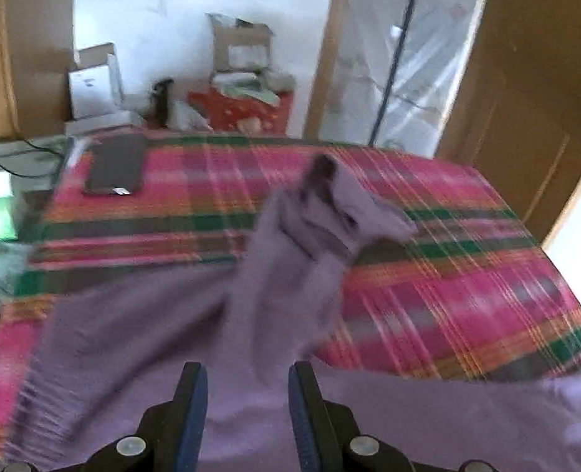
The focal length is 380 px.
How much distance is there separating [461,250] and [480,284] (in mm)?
64

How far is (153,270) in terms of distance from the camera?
0.367 metres

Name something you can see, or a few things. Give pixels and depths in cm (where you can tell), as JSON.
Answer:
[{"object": "open wooden door", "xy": [558, 40]}, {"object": "purple garment", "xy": [378, 433]}, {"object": "phone", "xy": [115, 166], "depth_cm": 48.6}]

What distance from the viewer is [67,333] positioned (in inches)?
10.16

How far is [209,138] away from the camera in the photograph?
0.611m

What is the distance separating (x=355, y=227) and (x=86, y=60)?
1314 mm

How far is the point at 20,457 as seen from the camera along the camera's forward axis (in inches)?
6.97

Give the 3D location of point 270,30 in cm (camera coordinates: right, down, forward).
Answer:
(-5.3, -74.8, 124.8)

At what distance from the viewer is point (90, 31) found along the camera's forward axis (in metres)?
1.162

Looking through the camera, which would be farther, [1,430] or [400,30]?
[400,30]

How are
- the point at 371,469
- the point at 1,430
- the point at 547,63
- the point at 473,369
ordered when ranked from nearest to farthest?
the point at 371,469 → the point at 1,430 → the point at 473,369 → the point at 547,63

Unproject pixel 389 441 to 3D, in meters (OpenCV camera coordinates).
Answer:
(0.082, 0.158, 0.262)

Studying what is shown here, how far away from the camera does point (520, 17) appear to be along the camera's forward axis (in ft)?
4.100

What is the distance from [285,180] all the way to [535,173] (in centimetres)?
114.8

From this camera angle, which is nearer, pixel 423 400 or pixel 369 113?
pixel 423 400

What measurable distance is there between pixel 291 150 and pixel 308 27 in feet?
3.167

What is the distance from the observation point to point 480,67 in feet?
5.274

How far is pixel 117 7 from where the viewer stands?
1129mm
